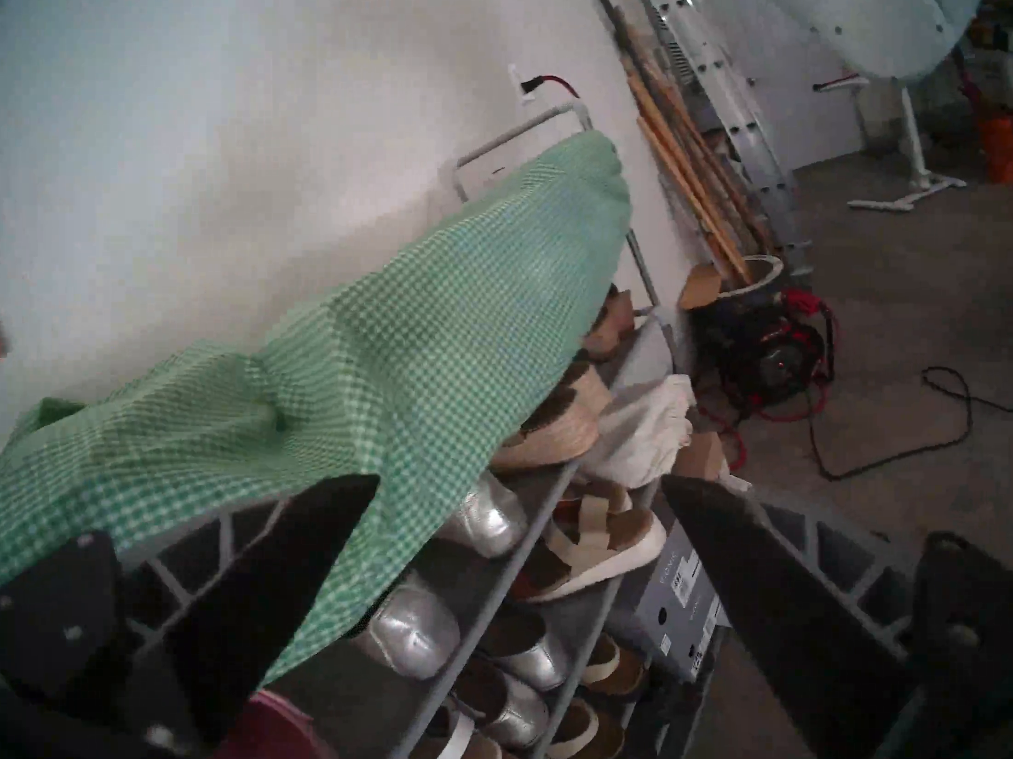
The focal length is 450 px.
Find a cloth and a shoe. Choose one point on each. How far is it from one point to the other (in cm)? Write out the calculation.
Cloth: at (397, 378), depth: about 27.5 cm
Shoe: at (487, 524), depth: about 39.9 cm
Offset in the image plane: about 14.4 cm
Depth offset = 39.9 - 27.5 = 12.4 cm
Total distance = sqrt(offset in the image plane^2 + depth offset^2) = sqrt(14.4^2 + 12.4^2) = 19.0 cm
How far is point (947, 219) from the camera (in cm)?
181.8
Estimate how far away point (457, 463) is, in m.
0.285
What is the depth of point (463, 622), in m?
0.368
